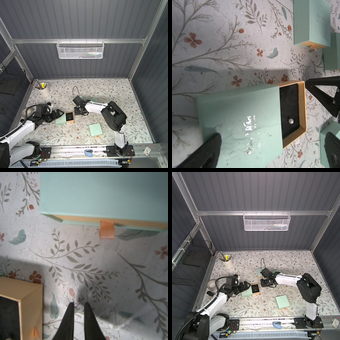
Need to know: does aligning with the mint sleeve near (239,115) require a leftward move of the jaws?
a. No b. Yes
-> b. Yes
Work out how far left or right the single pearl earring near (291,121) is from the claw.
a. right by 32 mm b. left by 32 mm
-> a. right by 32 mm
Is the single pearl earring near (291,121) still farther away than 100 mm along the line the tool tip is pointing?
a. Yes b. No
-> b. No
